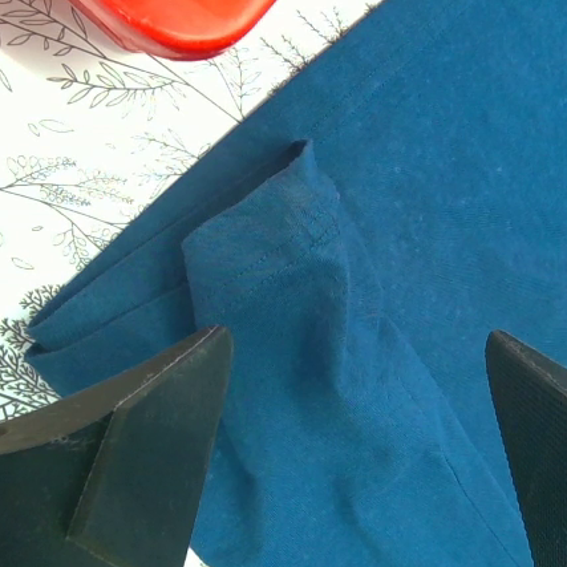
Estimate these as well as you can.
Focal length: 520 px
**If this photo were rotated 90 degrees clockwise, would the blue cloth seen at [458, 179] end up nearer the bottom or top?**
bottom

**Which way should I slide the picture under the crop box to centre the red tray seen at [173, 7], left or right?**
right

